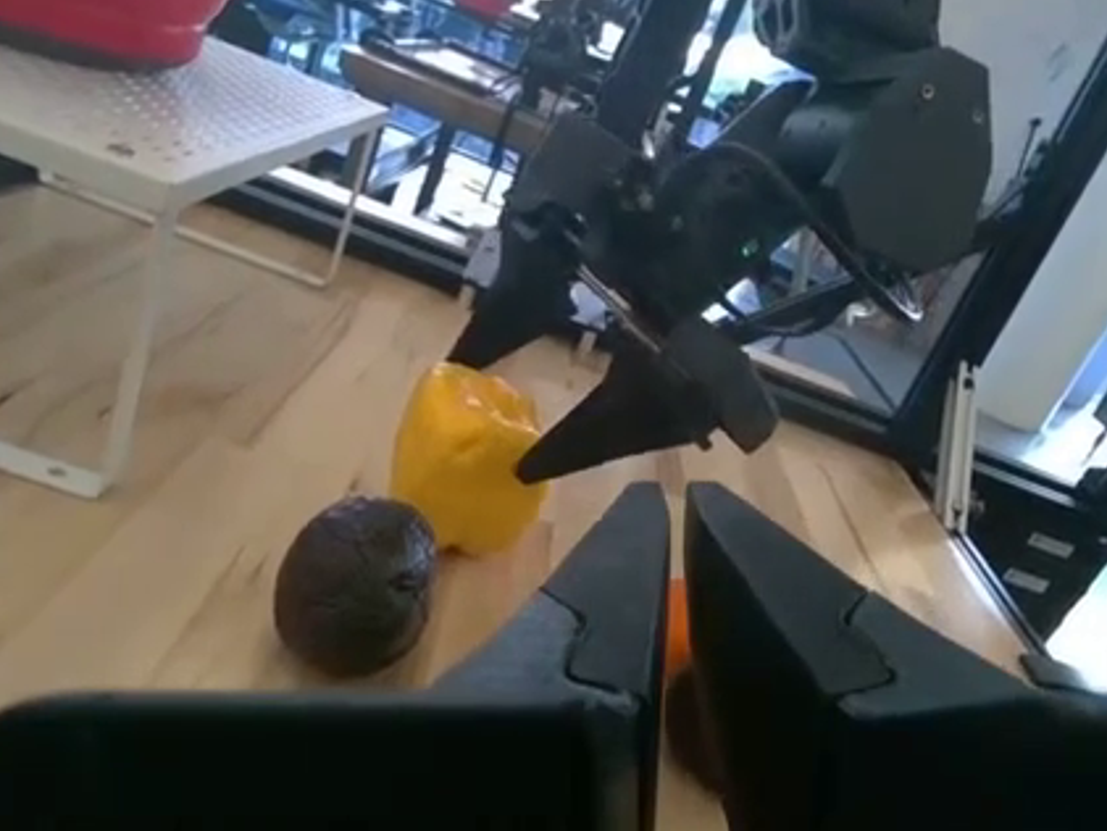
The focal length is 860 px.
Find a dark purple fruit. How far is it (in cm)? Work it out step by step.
Pixel: (353, 582)
Edge pixels: (276, 576), (430, 596)
Size in pixels = sqrt((430 - 276)^2 + (596 - 576)^2) = 155 px
Actual size: about 5.3 cm
Depth = focal length * actual size / size in pixels = 860 * 5.3 / 155 = 29.4 cm
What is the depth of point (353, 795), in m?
0.035
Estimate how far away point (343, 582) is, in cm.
28.5
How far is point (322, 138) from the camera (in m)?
0.450
